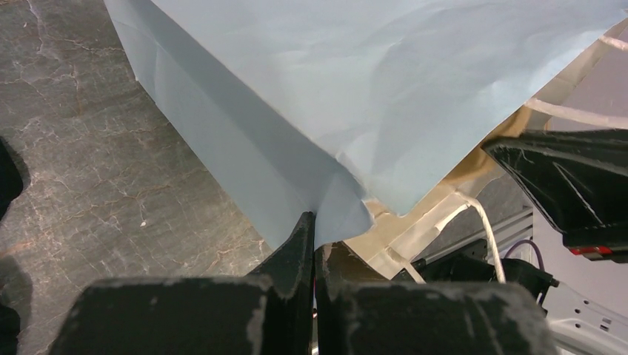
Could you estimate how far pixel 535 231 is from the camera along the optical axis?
0.741 metres

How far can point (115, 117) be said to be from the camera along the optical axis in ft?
0.911

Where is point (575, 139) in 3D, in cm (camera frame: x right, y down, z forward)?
(14.7, -2.3, 18.1)

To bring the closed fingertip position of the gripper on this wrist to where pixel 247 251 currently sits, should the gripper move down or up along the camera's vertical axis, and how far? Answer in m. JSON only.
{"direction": "down", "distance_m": 0.063}

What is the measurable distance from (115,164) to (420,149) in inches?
10.96

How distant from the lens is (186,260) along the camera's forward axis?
32.2 centimetres

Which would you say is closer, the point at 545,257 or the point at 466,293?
the point at 466,293

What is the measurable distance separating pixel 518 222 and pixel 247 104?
0.752 metres

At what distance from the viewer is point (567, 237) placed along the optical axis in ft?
0.682

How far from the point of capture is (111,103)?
27.5 centimetres

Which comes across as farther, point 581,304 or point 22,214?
point 581,304

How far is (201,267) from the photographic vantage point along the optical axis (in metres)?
0.332

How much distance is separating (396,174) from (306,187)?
3.9cm

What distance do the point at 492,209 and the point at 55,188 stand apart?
26.92 inches

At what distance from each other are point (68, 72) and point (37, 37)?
2.9 cm

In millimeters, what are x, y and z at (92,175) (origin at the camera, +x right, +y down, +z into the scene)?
(-195, -3, 272)

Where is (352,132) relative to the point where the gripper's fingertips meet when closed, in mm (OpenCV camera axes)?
(13, -34, -43)

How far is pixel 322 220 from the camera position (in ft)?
0.390

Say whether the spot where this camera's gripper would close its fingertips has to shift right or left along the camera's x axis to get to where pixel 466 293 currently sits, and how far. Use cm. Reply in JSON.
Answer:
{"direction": "right", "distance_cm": 1.7}

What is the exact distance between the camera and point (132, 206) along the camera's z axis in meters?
0.292

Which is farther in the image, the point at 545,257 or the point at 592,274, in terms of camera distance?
the point at 545,257

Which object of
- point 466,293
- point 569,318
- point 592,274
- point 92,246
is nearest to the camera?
point 466,293

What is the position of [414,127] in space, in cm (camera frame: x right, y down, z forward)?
(3.2, -1.7, 10.6)

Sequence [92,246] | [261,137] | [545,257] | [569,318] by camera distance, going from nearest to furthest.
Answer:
[261,137], [92,246], [569,318], [545,257]

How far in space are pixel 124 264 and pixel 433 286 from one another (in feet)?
1.079

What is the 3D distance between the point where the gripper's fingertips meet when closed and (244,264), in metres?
0.237

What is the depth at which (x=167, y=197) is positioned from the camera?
307 mm
